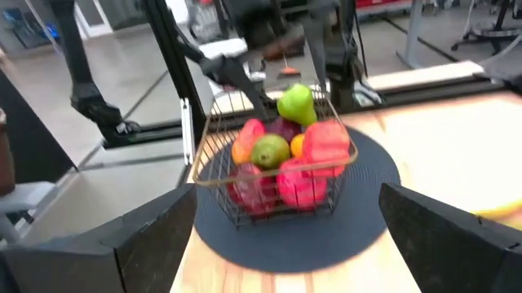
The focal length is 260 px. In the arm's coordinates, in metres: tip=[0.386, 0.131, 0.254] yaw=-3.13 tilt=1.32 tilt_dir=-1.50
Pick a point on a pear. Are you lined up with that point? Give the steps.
Pear: at (295, 104)
Going straight down, the gripper lands: below the image
Offset right in the image ≈ 0.020 m
Offset up in the image ≈ 0.371 m
Image right, in the arm's axes = (cos(yaw), sin(yaw)) = (cos(-3.13), sin(-3.13)) = (-1.000, -0.012)
Image up, in the arm's axes = (-sin(yaw), cos(yaw)) = (0.012, -1.000)
Move = offset right × image right + offset up × image up = 0.020 × (-1.000, -0.012) + 0.371 × (0.012, -1.000) = (-0.016, -0.371) m
Goal = tip + move = (0.386, 0.131) + (-0.016, -0.371) = (0.370, -0.240) m
Length of the move = √((-0.016)² + (-0.371)²) = 0.371 m
Lined up (within 0.02 m)? 0.371 ≥ 0.02, so no
